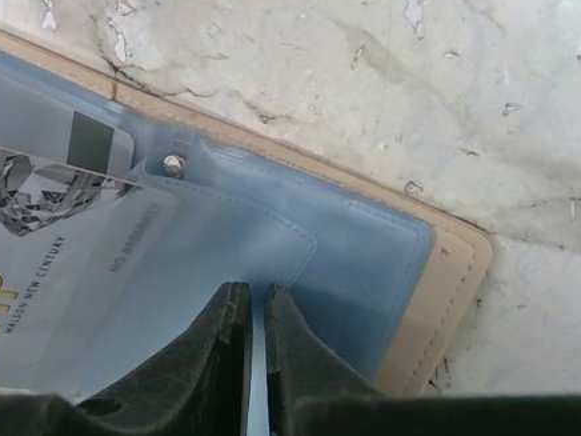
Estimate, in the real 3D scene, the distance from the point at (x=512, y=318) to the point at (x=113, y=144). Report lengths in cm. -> Approximately 10.8 centimetres.
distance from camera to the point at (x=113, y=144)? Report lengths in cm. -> Approximately 14.9 centimetres.
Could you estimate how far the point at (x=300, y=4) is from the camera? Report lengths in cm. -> Approximately 13.1 centimetres.
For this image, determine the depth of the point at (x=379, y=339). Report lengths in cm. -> Approximately 14.6 centimetres.
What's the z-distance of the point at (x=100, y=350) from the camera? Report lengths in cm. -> Approximately 17.1 centimetres.
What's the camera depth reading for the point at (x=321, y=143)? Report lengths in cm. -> Approximately 13.9 centimetres.
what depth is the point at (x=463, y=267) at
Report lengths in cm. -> Approximately 13.6 centimetres.
